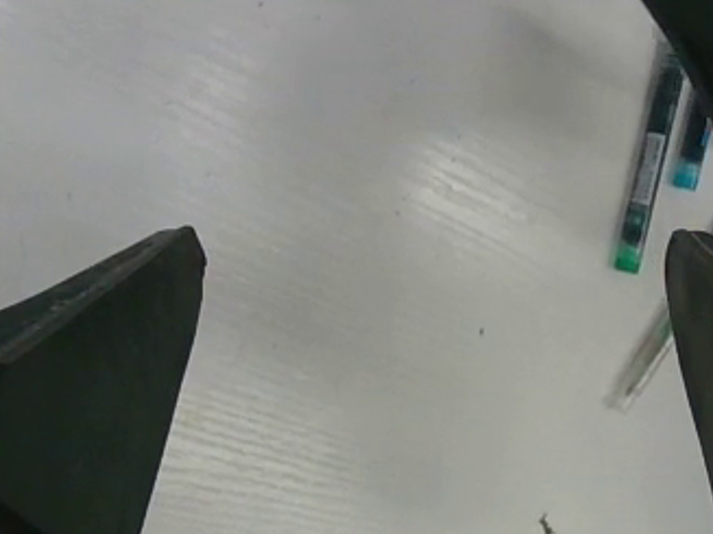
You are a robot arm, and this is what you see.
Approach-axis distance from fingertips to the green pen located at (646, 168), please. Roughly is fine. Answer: 134 millimetres
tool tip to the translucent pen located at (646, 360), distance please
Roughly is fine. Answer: 243 millimetres
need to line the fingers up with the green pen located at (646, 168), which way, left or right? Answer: right
